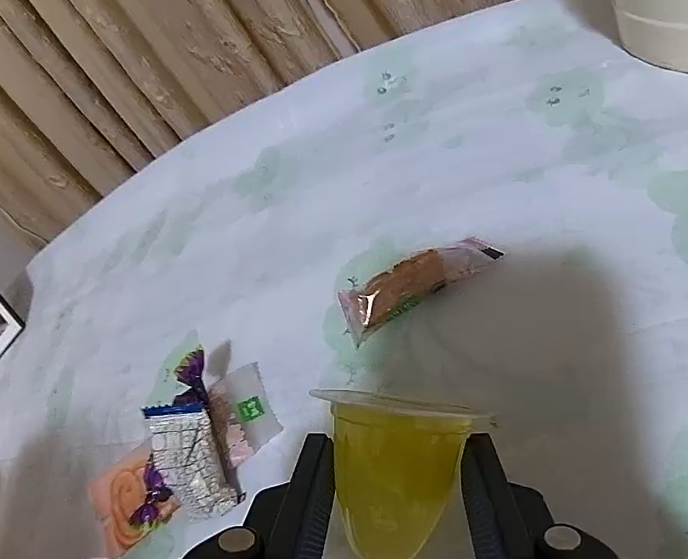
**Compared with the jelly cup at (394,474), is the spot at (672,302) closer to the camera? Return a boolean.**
false

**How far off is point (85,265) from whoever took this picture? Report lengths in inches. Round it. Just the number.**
19

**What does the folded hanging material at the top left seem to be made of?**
Fabric

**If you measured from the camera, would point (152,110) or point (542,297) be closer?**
point (542,297)

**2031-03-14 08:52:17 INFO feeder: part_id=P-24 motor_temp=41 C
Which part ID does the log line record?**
P-24

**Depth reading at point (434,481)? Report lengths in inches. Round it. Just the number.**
4

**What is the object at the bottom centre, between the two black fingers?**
A yellow jelly cup

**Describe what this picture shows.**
A gripper with two black fingers holds a yellow jelly cup above a table with a pale, green-patterned cover, where several small wrapped snacks are lying, with tan curtains behind.

